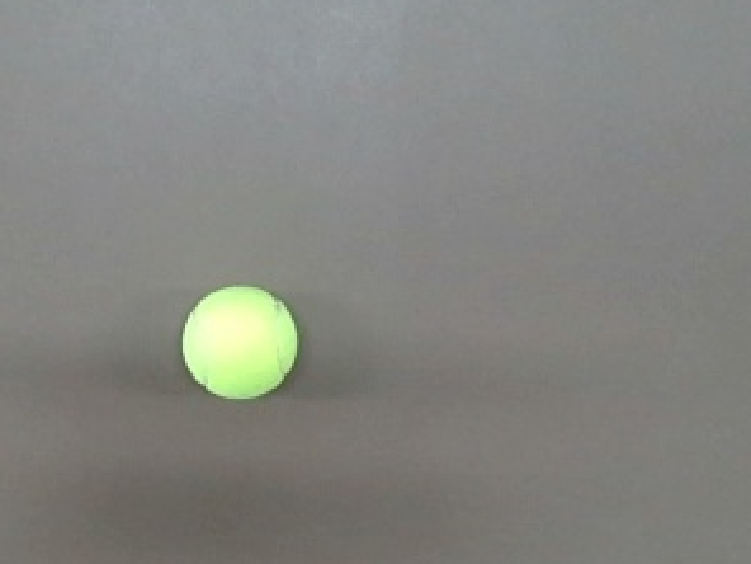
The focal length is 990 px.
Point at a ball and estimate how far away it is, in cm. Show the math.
Pixel: (242, 344)
Edges: (181, 342), (298, 342)
Size in the image = 298 - 181 = 117 px
Physical size ≈ 6.6 cm
Depth = focal length × physical size / size in the image = 990 × 6.6 / 117 = 55.8 cm
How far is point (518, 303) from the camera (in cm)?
58.3
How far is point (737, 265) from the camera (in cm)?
57.3
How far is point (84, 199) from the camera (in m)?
0.581
